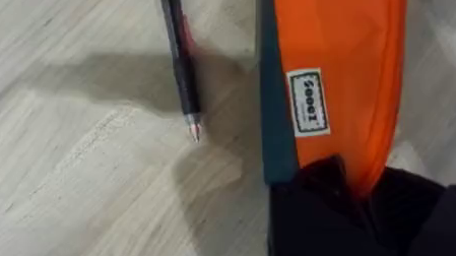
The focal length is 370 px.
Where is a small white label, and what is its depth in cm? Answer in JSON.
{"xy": [304, 79], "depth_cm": 19.3}
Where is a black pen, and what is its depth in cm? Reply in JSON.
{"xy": [189, 100], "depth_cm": 22.4}
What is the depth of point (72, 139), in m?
0.22
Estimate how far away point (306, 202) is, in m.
0.15
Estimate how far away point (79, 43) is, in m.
0.22
